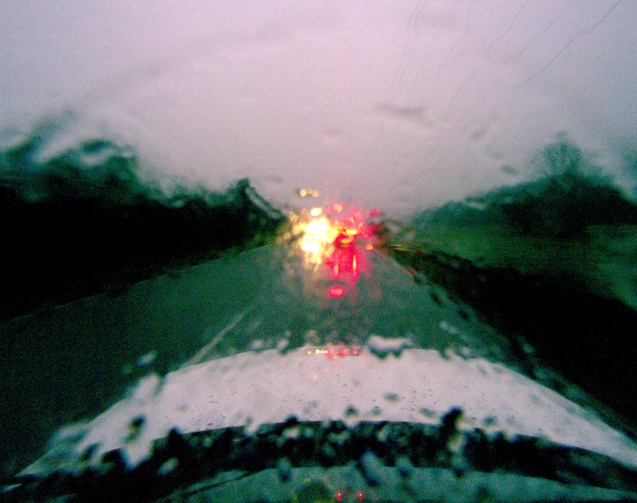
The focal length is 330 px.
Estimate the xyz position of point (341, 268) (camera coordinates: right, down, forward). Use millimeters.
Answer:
(1417, 989, 20210)

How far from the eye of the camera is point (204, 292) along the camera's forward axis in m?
7.65

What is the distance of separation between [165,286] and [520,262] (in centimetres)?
829

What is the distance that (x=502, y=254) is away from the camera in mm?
6203

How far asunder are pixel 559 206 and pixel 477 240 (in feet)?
7.15

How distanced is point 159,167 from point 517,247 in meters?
17.5

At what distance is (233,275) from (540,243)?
820 cm

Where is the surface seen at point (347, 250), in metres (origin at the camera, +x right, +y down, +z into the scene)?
(1.80, -0.08, 20.09)

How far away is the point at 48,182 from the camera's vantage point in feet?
41.7

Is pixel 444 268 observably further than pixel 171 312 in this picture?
Yes

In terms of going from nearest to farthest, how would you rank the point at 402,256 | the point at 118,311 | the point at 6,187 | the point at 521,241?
the point at 521,241, the point at 118,311, the point at 6,187, the point at 402,256

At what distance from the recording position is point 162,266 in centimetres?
1293

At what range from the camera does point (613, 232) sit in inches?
160

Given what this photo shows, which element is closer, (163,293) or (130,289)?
(163,293)

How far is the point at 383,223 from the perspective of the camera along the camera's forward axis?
1706 inches

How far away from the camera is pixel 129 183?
11104mm

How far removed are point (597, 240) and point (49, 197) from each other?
16078 mm

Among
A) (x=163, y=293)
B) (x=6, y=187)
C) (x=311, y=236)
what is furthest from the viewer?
(x=311, y=236)

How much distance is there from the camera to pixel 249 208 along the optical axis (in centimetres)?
3904

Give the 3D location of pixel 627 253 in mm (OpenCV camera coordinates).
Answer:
(3819, 16, 3854)

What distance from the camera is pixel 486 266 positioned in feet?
21.4

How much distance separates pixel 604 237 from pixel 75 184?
16.7m

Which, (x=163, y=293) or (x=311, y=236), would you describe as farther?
(x=311, y=236)
